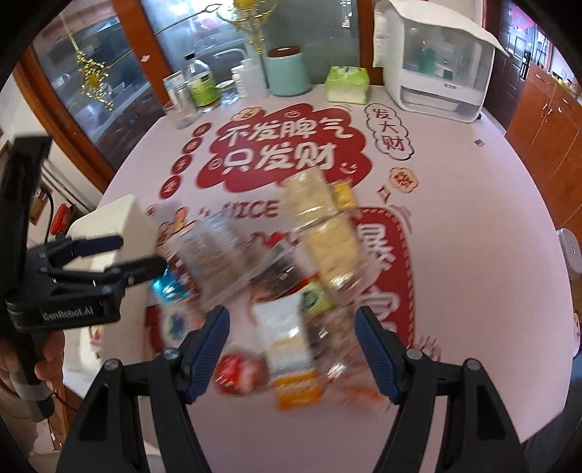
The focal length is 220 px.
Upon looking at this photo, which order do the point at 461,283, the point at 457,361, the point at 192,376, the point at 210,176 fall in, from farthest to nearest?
the point at 210,176
the point at 461,283
the point at 457,361
the point at 192,376

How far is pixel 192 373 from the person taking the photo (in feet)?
0.216

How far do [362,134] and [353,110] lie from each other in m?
0.107

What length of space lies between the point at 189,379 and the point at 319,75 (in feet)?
2.440

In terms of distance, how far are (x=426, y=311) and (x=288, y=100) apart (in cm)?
55.9

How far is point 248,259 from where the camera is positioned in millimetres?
257

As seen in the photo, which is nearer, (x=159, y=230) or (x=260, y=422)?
(x=260, y=422)

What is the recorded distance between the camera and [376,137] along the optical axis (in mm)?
372

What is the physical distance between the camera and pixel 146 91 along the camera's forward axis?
114.3 cm

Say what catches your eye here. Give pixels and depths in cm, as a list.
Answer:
- white-and-orange bar (291, 349): 20.8 cm

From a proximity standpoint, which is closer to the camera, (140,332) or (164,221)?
(140,332)

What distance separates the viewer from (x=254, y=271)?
0.866 ft

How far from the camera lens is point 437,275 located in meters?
0.244

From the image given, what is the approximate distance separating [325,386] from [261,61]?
0.694m

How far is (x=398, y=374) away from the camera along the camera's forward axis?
0.065m

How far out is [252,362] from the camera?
0.222 meters

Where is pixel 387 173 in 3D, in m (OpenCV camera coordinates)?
(0.158, -0.127, 0.328)

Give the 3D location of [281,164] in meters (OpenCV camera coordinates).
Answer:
(-0.019, -0.151, 0.369)
